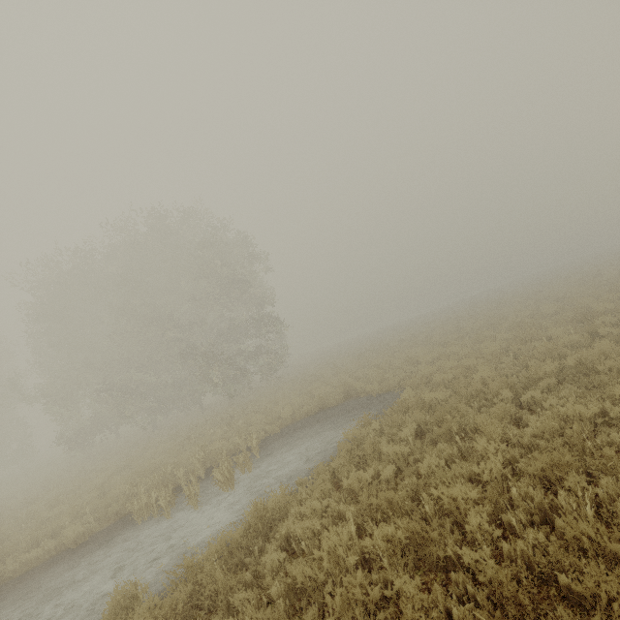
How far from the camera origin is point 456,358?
1389cm

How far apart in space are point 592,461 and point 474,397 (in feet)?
13.4

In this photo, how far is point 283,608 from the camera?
4062mm

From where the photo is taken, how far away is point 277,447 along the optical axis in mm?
11594

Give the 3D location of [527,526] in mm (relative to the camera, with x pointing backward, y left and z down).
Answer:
(-4055, -2845, 2832)

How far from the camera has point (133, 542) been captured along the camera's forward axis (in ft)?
26.8

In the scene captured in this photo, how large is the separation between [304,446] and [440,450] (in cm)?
545

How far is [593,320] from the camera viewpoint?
9.89 meters

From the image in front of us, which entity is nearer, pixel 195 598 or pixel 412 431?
pixel 195 598

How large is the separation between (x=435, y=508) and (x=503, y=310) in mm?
21027

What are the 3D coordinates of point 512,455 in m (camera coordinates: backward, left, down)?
(-5.41, -3.54, 2.54)

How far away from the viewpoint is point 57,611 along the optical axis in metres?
6.34

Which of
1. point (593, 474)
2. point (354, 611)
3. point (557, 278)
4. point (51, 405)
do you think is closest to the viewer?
point (354, 611)

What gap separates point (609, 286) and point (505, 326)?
6300mm

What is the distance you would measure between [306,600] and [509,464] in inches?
154

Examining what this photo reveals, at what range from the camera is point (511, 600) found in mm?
2826

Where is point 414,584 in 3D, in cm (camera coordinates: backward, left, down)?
(-348, -117, 309)

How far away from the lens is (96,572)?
7324mm

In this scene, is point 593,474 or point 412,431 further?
point 412,431

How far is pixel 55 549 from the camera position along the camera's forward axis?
916 cm

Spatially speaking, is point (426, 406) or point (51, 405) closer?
point (426, 406)

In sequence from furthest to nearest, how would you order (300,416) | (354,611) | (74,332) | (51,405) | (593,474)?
(74,332)
(51,405)
(300,416)
(593,474)
(354,611)

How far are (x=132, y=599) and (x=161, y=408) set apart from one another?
20649mm
